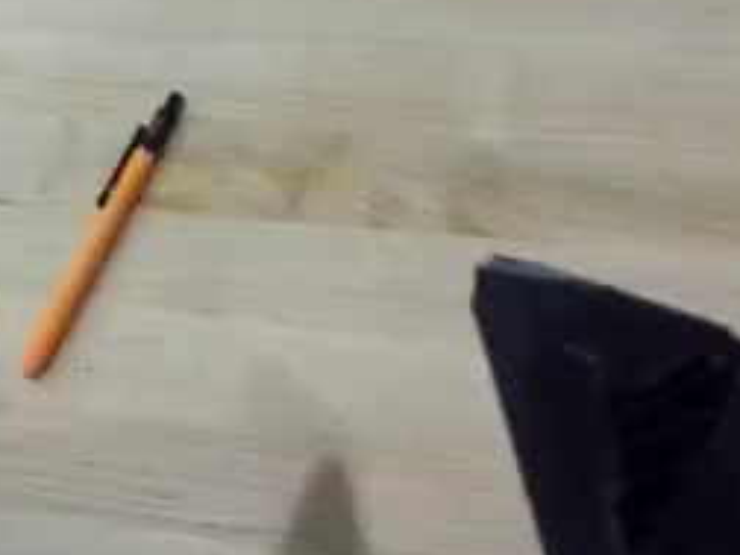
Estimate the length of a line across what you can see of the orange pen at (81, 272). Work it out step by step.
Physical span ≈ 14.4 cm
Edge pixels: (29, 378), (171, 94)
Span in pixels = √((171 − 29)² + (378 − 94)²) = 318 px
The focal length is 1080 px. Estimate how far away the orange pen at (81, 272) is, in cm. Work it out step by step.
Depth = focal length × physical span / span in pixels = 1080 × 14.4 / 318 = 48.9 cm
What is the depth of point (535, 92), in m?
0.472
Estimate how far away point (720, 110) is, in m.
0.452
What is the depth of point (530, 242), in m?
0.446
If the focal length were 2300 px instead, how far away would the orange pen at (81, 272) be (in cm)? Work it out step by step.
Depth = focal length × physical span / span in pixels = 2300 × 14.4 / 318 = 104.2 cm
